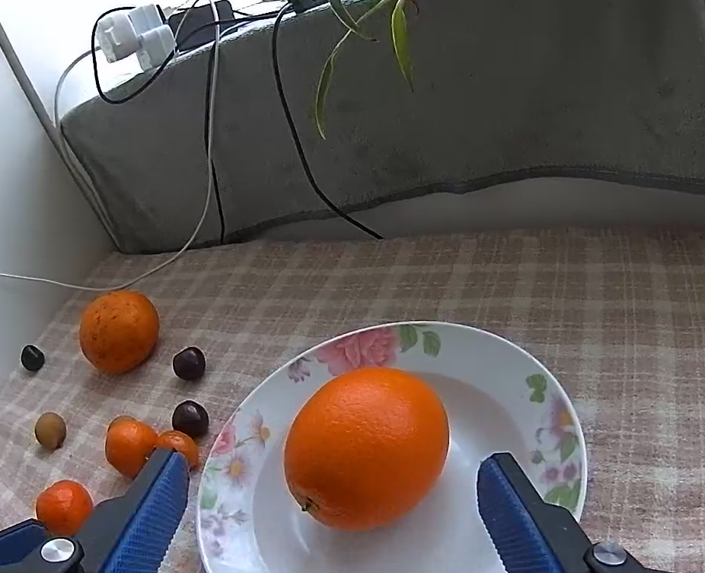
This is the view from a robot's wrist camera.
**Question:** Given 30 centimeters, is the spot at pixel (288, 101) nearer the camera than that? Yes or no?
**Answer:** No

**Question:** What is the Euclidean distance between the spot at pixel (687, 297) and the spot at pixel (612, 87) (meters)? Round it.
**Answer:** 0.14 meters

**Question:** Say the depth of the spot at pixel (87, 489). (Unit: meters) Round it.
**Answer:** 0.26 meters

